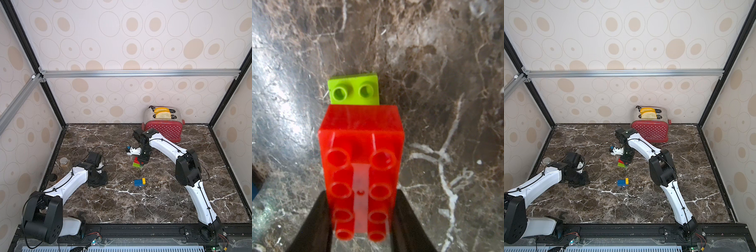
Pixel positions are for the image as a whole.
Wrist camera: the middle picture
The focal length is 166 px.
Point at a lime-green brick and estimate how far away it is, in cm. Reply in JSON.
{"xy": [353, 89], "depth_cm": 10.5}
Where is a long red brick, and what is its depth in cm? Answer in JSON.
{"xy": [361, 136], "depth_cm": 6.3}
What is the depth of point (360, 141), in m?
0.063
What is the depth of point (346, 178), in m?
0.070
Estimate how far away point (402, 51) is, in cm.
10.6
